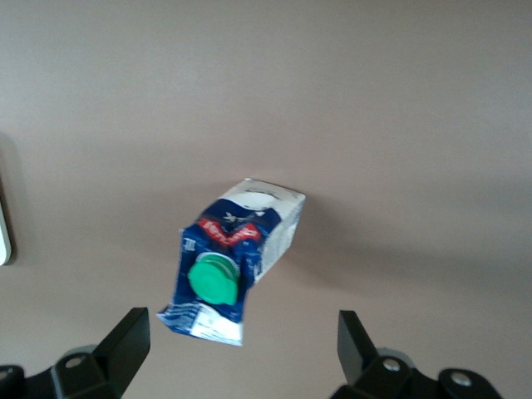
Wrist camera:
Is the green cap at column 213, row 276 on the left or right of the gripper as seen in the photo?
left
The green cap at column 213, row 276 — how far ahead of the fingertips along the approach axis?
Something like 38 millimetres.
